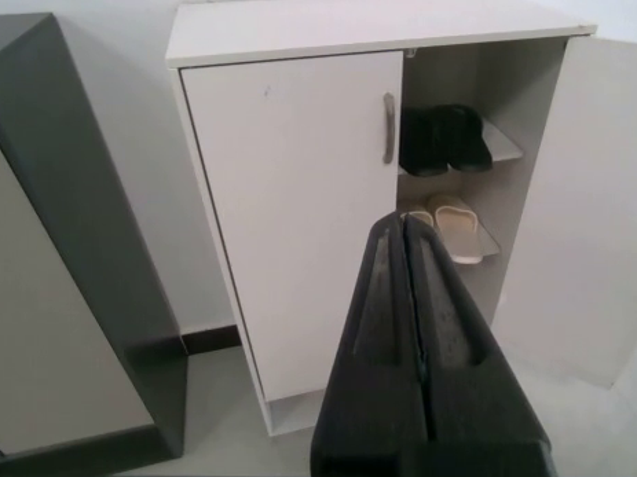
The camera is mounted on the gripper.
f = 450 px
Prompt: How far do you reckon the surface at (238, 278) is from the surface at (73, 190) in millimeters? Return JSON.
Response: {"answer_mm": 237}

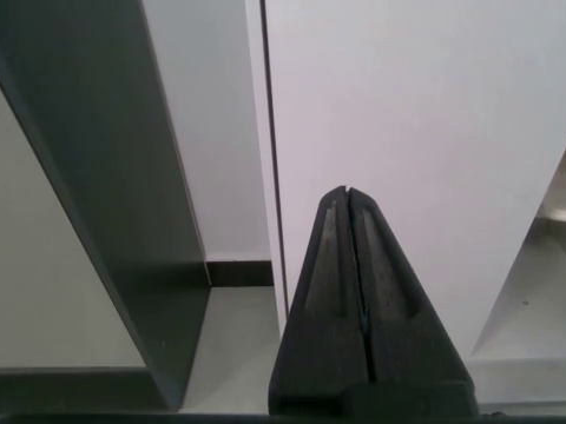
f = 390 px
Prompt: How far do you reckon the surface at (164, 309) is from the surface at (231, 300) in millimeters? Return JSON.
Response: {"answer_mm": 233}

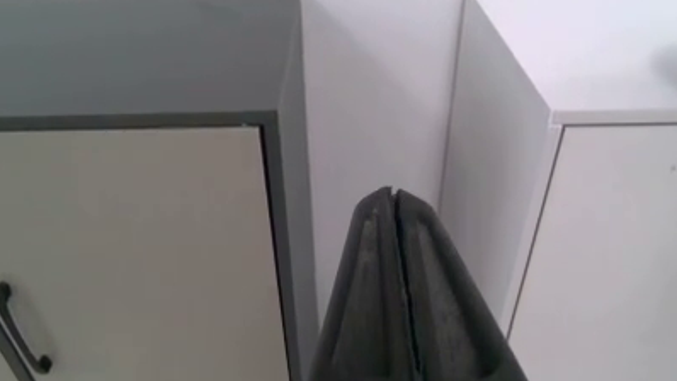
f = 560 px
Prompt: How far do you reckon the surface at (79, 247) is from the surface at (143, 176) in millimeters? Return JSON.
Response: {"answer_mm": 87}

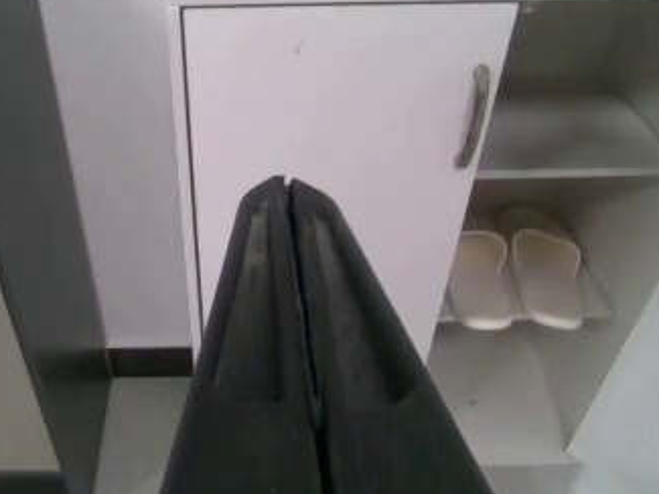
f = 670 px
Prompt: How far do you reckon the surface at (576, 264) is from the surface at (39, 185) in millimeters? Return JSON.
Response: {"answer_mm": 630}

